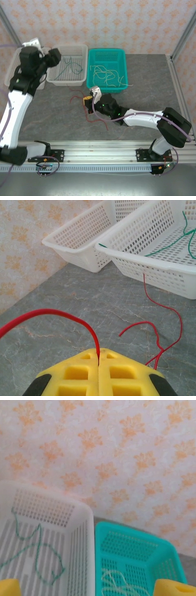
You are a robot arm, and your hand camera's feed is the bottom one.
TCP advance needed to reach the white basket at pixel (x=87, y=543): 35.0 centimeters
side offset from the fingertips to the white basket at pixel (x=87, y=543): 0.3 centimeters to the right
